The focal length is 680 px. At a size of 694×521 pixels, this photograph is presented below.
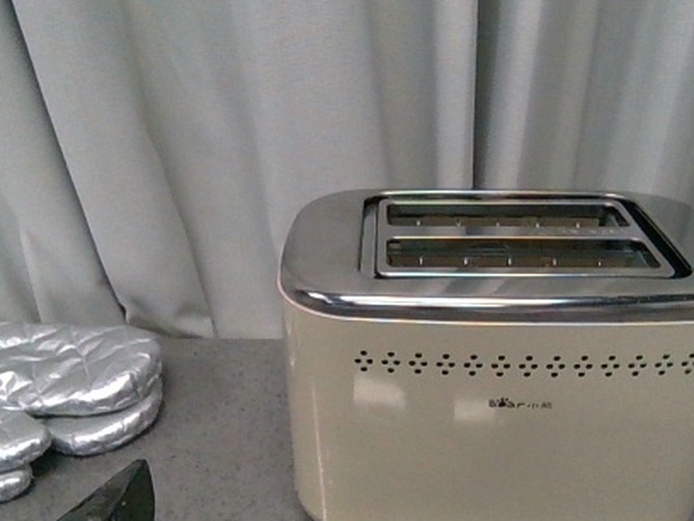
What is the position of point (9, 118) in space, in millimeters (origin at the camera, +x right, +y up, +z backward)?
(-261, 109, -541)

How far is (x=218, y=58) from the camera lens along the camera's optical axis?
1.827 ft

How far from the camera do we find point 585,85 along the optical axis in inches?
22.13

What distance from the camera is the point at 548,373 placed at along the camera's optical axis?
32.8 centimetres

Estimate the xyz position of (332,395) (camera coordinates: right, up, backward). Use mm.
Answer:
(-7, -71, -348)

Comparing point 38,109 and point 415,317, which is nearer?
point 415,317

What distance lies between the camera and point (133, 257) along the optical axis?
58.5 cm

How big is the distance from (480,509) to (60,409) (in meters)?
0.307

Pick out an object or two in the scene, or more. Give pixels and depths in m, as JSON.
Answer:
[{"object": "toaster", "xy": [521, 402], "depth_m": 0.336}]

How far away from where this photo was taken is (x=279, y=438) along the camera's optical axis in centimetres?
49.9

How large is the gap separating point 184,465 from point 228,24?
33.2 centimetres

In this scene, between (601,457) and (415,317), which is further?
(601,457)

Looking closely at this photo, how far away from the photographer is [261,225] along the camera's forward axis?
2.005 feet

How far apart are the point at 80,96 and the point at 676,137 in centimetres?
46.1

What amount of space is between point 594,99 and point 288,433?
1.212ft

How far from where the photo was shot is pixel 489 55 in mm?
545

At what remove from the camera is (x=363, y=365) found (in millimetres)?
333

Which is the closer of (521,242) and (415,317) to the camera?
(415,317)
